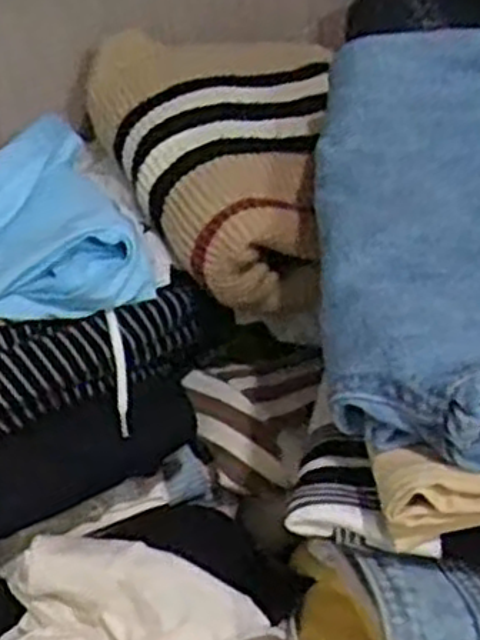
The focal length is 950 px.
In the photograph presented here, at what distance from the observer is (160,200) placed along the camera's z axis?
21.78 inches

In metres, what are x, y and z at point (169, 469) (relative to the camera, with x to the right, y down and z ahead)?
(-0.046, 0.099, 0.626)

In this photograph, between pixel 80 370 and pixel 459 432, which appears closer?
pixel 459 432

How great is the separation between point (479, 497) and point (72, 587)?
0.837 ft

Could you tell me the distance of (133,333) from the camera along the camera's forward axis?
540mm

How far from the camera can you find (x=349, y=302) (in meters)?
0.40

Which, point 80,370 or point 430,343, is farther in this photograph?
point 80,370

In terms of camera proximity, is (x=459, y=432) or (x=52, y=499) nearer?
(x=459, y=432)

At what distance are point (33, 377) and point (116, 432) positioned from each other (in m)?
0.05

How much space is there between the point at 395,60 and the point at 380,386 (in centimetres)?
21.3

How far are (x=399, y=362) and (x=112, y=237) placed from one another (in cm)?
22.2

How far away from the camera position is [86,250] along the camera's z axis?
1.724ft

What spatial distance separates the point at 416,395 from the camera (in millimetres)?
346

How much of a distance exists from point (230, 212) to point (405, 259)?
12.4 cm

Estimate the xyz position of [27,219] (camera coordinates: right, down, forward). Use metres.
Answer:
(-0.113, -0.053, 0.541)

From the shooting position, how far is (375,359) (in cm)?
36.3

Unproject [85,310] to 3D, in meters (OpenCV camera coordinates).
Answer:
(-0.081, -0.004, 0.522)

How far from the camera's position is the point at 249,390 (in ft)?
2.09

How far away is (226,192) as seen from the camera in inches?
21.38

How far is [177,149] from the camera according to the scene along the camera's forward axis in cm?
55.8

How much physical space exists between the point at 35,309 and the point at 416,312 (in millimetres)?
224
